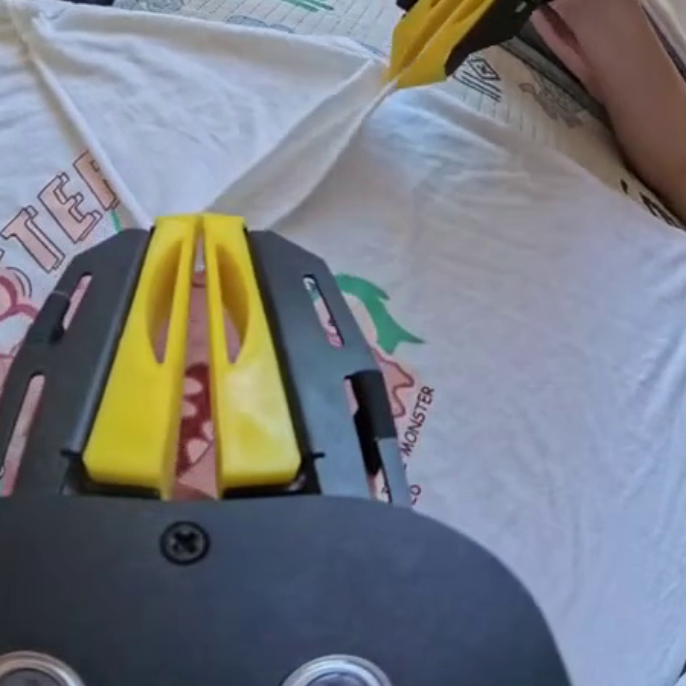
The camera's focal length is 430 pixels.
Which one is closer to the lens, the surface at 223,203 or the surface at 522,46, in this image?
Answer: surface at 223,203
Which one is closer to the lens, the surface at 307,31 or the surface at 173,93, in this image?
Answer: surface at 173,93
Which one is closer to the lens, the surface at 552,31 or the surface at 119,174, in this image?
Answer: surface at 119,174
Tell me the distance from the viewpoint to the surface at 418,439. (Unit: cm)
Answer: 23.6
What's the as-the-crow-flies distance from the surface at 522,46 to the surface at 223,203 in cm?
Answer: 42.2
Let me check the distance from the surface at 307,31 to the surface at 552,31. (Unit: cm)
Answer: 29.3
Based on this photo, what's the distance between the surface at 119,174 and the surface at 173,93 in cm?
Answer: 8.2
